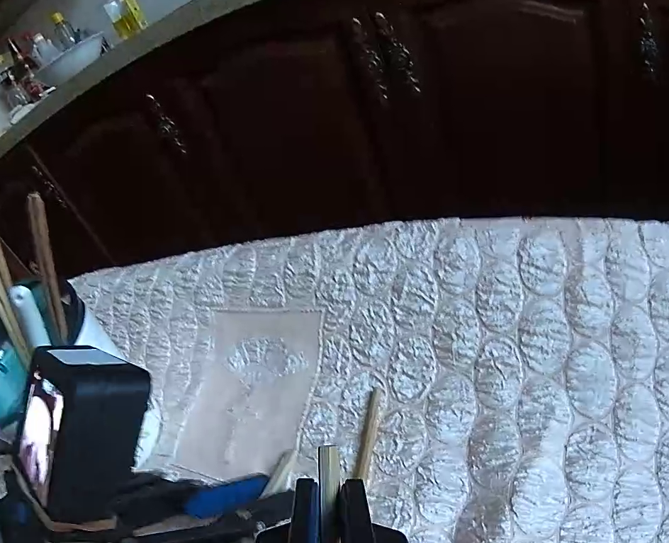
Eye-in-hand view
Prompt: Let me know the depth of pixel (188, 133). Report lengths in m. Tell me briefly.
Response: In camera coordinates, pixel (188, 133) has a depth of 0.784 metres.

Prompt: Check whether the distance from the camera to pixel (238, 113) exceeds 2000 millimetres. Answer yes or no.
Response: no

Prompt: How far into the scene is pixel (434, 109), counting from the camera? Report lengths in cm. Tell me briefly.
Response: Measured from the camera, pixel (434, 109) is 67.3 centimetres away.

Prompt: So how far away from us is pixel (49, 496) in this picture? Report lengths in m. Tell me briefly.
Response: The distance from the camera to pixel (49, 496) is 0.104 metres.

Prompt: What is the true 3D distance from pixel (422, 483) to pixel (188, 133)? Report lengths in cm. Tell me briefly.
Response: The estimated distance from pixel (188, 133) to pixel (422, 483) is 76.2 centimetres.

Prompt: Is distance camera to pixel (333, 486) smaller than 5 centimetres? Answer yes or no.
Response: no

